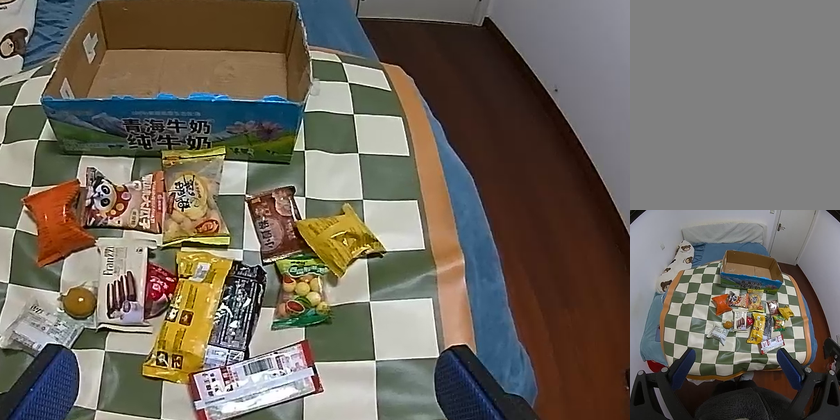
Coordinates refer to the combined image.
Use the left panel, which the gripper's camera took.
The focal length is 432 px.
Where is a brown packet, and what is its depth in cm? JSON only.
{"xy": [274, 223], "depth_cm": 52.8}
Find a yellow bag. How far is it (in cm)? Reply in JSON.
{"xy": [340, 240], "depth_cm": 49.1}
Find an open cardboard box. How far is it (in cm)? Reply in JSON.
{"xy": [191, 101], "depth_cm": 47.2}
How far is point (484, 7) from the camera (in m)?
1.990
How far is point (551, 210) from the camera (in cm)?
141.5
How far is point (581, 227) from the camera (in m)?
1.369
